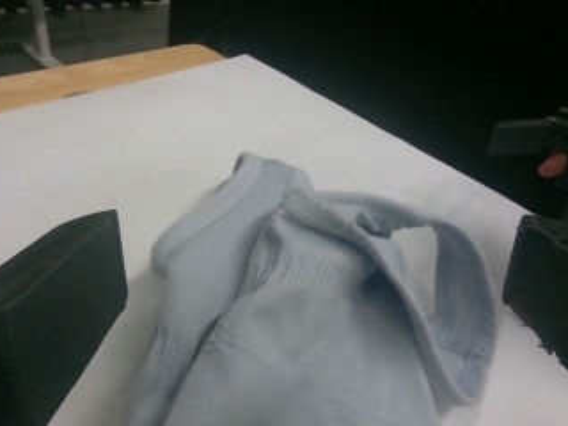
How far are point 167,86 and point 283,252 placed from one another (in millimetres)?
334

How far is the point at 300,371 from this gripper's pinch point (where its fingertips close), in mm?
91

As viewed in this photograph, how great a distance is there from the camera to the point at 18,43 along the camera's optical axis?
1645 millimetres

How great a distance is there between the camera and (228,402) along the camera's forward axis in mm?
155

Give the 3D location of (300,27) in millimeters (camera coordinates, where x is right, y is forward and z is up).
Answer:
(42, 966, 465)

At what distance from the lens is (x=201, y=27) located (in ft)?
4.505

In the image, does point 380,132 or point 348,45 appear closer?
point 380,132

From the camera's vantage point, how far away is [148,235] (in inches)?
11.10

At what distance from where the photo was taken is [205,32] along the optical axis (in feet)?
4.535

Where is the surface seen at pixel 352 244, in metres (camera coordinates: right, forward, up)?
(0.036, 0.206, -0.017)

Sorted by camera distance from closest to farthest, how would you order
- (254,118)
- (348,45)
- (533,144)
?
(533,144) → (254,118) → (348,45)

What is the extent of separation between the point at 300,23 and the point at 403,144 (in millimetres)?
625

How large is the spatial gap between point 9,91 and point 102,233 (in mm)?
430

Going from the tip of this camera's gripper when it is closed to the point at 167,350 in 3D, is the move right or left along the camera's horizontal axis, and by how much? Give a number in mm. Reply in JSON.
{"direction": "left", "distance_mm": 59}

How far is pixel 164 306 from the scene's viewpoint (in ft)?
0.584

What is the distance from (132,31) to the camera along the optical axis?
205.9 cm

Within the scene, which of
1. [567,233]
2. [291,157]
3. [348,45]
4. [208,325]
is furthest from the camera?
[348,45]

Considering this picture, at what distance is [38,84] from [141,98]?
0.120 meters

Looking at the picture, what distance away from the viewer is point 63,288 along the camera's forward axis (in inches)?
2.61

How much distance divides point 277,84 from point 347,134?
12.9 centimetres

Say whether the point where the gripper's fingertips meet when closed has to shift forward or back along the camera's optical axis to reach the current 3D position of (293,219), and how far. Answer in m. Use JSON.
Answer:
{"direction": "forward", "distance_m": 0.091}

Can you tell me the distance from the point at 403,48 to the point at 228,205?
0.687 metres

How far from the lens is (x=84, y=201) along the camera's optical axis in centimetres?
28.9

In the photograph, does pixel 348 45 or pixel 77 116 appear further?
pixel 348 45

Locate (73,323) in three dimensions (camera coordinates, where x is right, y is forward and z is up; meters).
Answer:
(-0.038, 0.069, -0.020)

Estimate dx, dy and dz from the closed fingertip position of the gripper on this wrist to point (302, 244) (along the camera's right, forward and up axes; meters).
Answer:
(0.001, 0.091, -0.014)

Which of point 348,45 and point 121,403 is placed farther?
point 348,45
